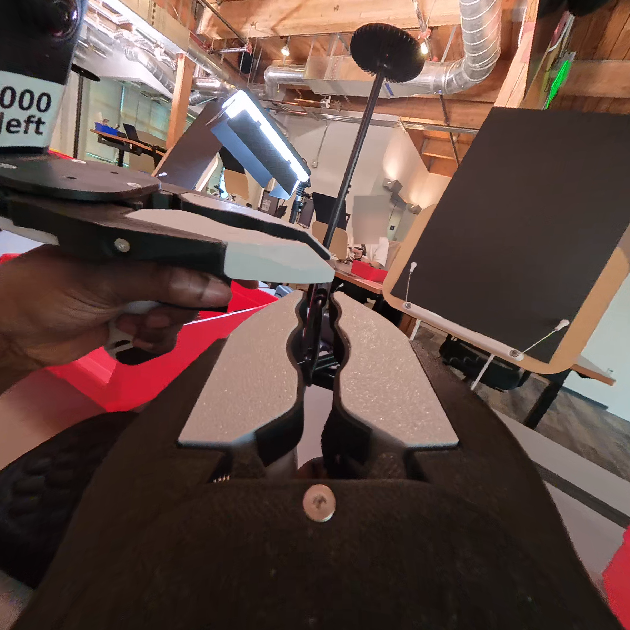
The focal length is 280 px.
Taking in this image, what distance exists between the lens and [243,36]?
3.781m

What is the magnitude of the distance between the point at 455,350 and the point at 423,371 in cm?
194.5

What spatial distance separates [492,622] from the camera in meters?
0.038

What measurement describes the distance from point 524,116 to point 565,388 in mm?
4624

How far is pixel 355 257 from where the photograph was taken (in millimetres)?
2554

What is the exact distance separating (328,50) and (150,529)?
5012 millimetres

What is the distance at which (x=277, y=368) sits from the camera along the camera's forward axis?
0.084 metres

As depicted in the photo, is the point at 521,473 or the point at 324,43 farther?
the point at 324,43

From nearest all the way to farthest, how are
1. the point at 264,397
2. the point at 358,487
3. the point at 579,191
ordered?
1. the point at 358,487
2. the point at 264,397
3. the point at 579,191

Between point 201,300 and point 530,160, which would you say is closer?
point 201,300

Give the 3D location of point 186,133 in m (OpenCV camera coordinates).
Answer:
(-0.525, -0.737, 1.126)

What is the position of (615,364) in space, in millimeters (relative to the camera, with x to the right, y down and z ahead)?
(3788, 622, 3463)

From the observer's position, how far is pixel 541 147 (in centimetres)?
50.4

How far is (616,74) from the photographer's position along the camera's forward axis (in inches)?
108.34

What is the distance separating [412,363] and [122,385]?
28.3 cm

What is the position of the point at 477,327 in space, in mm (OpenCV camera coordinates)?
(288, 21, 490)

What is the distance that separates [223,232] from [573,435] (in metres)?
3.536

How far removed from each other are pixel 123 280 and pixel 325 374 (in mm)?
216

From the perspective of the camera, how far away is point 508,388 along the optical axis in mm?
1761

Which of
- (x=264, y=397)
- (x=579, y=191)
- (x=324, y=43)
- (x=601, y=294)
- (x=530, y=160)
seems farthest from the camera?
(x=324, y=43)

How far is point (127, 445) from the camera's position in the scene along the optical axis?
2.51 inches

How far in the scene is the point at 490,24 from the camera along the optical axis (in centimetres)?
198.6

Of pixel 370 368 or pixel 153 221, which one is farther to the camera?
pixel 153 221
